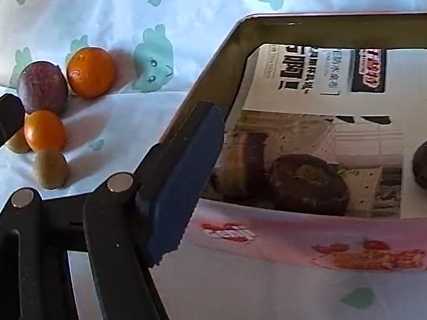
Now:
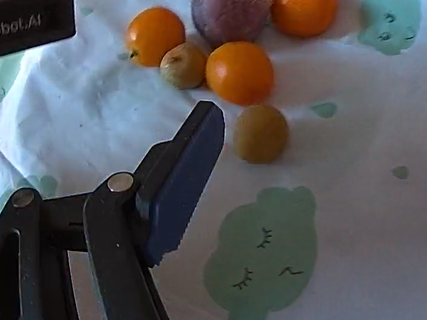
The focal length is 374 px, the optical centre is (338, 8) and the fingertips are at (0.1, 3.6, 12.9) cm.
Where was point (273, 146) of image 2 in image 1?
[59, 177]
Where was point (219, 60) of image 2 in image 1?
[27, 127]
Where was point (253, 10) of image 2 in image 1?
[47, 87]
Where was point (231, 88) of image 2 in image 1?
[35, 143]
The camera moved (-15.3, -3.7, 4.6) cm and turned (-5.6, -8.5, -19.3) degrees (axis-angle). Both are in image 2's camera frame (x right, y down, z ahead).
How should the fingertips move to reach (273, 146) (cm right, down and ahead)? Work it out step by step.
In image 1: (59, 177)
Lens distortion: too large to triangulate
Estimated depth: about 16.4 cm
Right of the camera: about -3.0 cm
Down from the camera: about 6.4 cm
Offset = (right, down, depth) - fingertips = (-3.0, 6.4, 16.4) - (0.1, 3.6, 12.9) = (-3.1, 2.8, 3.5) cm
Between the fingers? no
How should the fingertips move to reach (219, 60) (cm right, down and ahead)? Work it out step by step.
In image 1: (27, 127)
Lens distortion: too large to triangulate
Estimated depth: about 19.1 cm
Right of the camera: about -6.4 cm
Down from the camera: about 2.8 cm
Offset = (right, down, depth) - fingertips = (-6.4, 2.8, 19.1) - (0.1, 3.6, 12.9) = (-6.5, -0.8, 6.2) cm
Between the fingers? no
